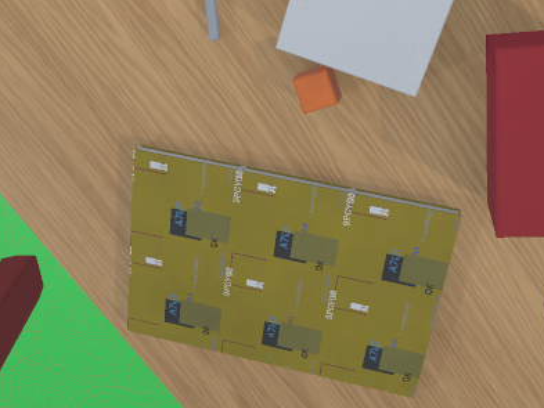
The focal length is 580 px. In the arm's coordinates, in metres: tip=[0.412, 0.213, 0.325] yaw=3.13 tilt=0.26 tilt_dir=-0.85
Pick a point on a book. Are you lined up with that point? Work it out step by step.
Book: at (285, 269)
Going straight down, the gripper lands at: (386, 38)
Offset right in the picture ≈ -0.063 m
Offset up in the picture ≈ -0.184 m
Picture right, in the arm's axes = (cos(yaw), sin(yaw)) = (cos(3.13), sin(3.13)) = (-1.000, 0.012)
Picture up, in the arm's axes = (-sin(yaw), cos(yaw)) = (-0.012, -1.000)
Move = offset right * picture right + offset up * picture up = -0.063 * (-1.000, 0.012) + (-0.184) * (-0.012, -1.000) = (0.065, 0.183) m
New position = tip + move = (0.412, 0.213) + (0.065, 0.183) = (0.477, 0.396) m
Distance to move = sqrt(0.065^2 + 0.183^2) = 0.194 m
Lined up (within 0.02 m)? 0.194 >= 0.02, so no
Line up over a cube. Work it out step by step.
Cube: at (317, 89)
Going straight down, the gripper lands at: (386, 38)
Offset right in the picture ≈ -0.043 m
Offset up in the picture ≈ -0.038 m
Picture right, in the arm's axes = (cos(yaw), sin(yaw)) = (cos(3.13), sin(3.13)) = (-1.000, 0.012)
Picture up, in the arm's axes = (-sin(yaw), cos(yaw)) = (-0.012, -1.000)
Move = offset right * picture right + offset up * picture up = -0.043 * (-1.000, 0.012) + (-0.038) * (-0.012, -1.000) = (0.043, 0.037) m
New position = tip + move = (0.412, 0.213) + (0.043, 0.037) = (0.455, 0.250) m
Distance to move = sqrt(0.043^2 + 0.037^2) = 0.057 m
Already lined up (within 0.02 m)? 0.057 >= 0.02, so no
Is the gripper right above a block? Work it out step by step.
Block: at (528, 132)
Going straight down, the gripper lands at: (386, 38)
Offset right in the picture ≈ 0.086 m
Offset up in the picture ≈ -0.044 m
Picture right, in the arm's axes = (cos(yaw), sin(yaw)) = (cos(3.13), sin(3.13)) = (-1.000, 0.012)
Picture up, in the arm's axes = (-sin(yaw), cos(yaw)) = (-0.012, -1.000)
Move = offset right * picture right + offset up * picture up = 0.086 * (-1.000, 0.012) + (-0.044) * (-0.012, -1.000) = (-0.085, 0.045) m
New position = tip + move = (0.412, 0.213) + (-0.085, 0.045) = (0.327, 0.258) m
Distance to move = sqrt((-0.085)^2 + 0.045^2) = 0.096 m
Lined up (within 0.02 m)? 0.096 >= 0.02, so no
